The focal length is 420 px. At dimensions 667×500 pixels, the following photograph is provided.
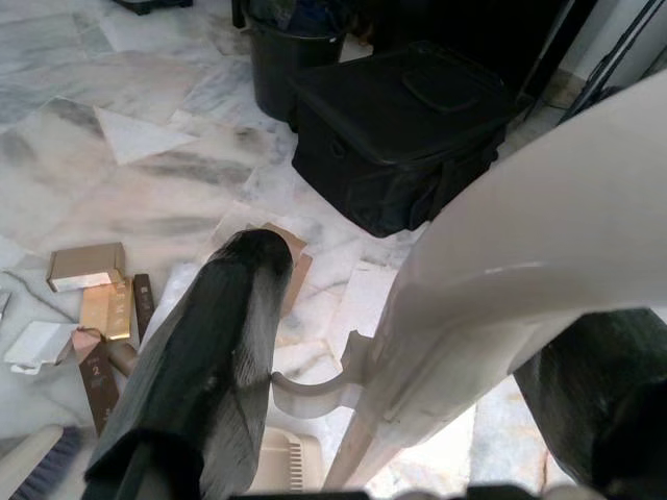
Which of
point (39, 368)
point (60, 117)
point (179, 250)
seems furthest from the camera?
point (60, 117)

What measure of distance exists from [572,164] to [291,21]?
3.533 ft

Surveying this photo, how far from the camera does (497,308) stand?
2.72 inches

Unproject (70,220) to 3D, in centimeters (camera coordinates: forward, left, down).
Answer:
(88.2, 57.3, -5.1)

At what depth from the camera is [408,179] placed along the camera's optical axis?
0.846m

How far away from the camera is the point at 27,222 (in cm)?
86.4

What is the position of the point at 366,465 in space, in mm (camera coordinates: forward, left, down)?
(124, -8, 66)

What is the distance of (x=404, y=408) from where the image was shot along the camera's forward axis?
3.62 inches

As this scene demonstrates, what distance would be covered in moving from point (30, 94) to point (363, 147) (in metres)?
0.931

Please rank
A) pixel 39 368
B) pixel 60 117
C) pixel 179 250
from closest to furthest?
pixel 39 368 < pixel 179 250 < pixel 60 117

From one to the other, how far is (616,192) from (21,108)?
135.4 cm

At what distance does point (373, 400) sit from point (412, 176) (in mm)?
774

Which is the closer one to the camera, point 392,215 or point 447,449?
point 447,449

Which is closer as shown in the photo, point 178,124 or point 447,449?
point 447,449

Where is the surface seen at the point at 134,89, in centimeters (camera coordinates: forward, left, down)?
(116.6, 57.4, -43.8)

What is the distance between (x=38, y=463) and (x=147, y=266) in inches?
15.17

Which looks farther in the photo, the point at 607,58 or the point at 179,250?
the point at 179,250

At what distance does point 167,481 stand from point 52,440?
676mm

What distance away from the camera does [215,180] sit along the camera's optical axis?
3.301ft

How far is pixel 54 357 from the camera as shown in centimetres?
69.0

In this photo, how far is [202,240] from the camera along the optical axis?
0.898 metres

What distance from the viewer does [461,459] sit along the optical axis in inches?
28.10

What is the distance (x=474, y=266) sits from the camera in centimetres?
6.9
